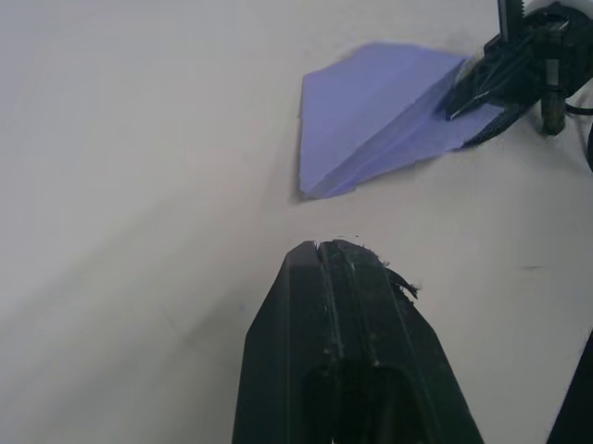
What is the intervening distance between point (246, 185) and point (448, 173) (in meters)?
0.129

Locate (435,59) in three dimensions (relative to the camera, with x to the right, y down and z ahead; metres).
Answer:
(0.103, -0.120, 0.269)

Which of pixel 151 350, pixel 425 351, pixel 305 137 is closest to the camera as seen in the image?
pixel 425 351

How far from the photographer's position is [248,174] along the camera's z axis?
0.209 meters

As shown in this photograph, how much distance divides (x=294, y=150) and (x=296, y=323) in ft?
0.555

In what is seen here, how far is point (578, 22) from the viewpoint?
0.224 meters

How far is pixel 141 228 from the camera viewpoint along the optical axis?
18.0cm

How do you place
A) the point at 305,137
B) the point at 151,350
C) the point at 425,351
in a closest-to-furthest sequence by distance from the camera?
the point at 425,351
the point at 151,350
the point at 305,137

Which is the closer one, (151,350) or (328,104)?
(151,350)

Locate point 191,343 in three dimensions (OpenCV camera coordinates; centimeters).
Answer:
(-4.4, 5.1, 15.2)

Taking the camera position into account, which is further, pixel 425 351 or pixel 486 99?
pixel 486 99

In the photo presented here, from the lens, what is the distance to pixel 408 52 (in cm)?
27.5

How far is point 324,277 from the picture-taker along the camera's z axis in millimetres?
69

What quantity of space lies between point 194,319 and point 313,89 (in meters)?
0.167

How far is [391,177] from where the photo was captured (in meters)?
0.222

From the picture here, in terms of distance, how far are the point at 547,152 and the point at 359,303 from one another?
0.272m

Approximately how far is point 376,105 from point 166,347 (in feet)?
0.617

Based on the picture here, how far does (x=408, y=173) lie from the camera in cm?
22.5

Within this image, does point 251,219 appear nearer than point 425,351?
No

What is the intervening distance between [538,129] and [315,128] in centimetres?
18.1

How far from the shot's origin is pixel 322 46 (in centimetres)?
27.2

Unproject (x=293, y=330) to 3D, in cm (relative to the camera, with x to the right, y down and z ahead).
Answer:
(-0.1, 1.8, 6.1)

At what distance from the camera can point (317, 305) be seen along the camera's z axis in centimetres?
6.5
